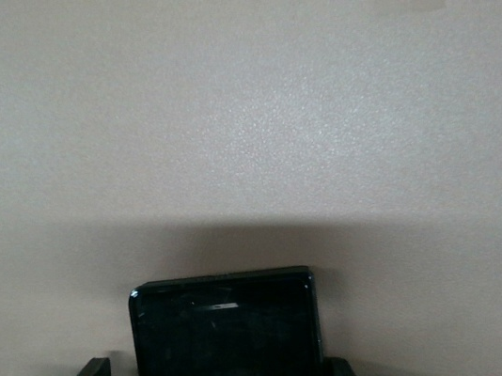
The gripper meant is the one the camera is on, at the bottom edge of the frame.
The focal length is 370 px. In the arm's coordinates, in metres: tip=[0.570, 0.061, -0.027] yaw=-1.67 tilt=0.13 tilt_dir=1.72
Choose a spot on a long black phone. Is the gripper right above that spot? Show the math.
Long black phone: pixel (225, 357)
Where the gripper would land: (218, 367)
Offset right in the picture: about 0.008 m
Offset up in the picture: about 0.020 m
Picture right, in the arm's axes = (cos(yaw), sin(yaw)) = (cos(-1.67), sin(-1.67)) = (-0.099, -0.995)
Picture up, in the arm's axes = (-sin(yaw), cos(yaw)) = (0.995, -0.099)
Move = offset right * picture right + offset up * picture up = 0.008 * (-0.099, -0.995) + 0.020 * (0.995, -0.099) = (0.019, -0.010) m
New position = tip + move = (0.570, 0.061) + (0.019, -0.010) = (0.589, 0.051) m
Distance to move = sqrt(0.019^2 + (-0.010)^2) = 0.021 m
Lined up (within 0.02 m)? 0.021 >= 0.02, so no
